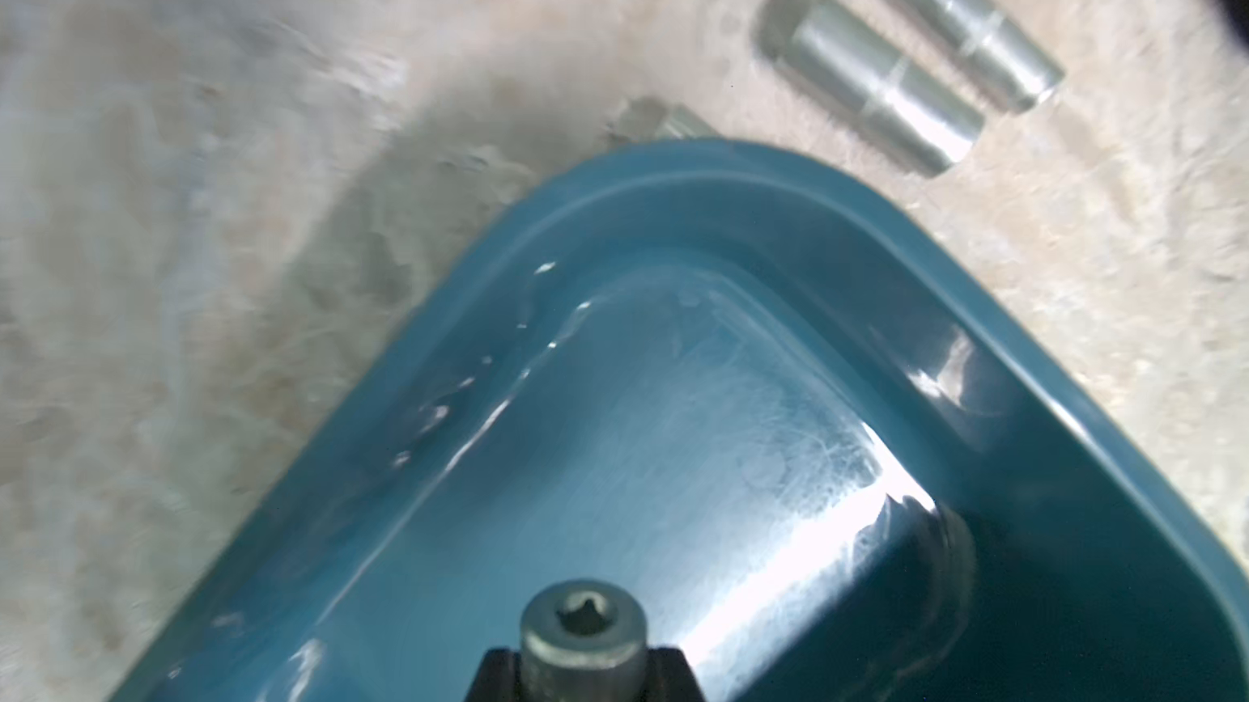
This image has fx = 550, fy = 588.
Applying a synthetic depth-of-field filter focused right near the lens, which would lose less detail, the silver socket at (584, 620) or the outer socket at (822, 44)?
the silver socket
Relative to the outer socket at (822, 44), is steering to the left a move toward or away from it?
away from
If the wrist camera rolled 180 degrees about its lens axis, on which side of the silver socket at (584, 620) would the outer socket at (822, 44) appear, left or right?
left
If you crop this photo a little at a time from the bottom edge, which of the silver socket at (584, 620) or the outer socket at (822, 44) gets cut off first?
the silver socket
Ranked by vertical place in the image, with rank 1 nearest the top edge, which of the silver socket at (584, 620) or the outer socket at (822, 44) has the lower-numbered rank?
the outer socket
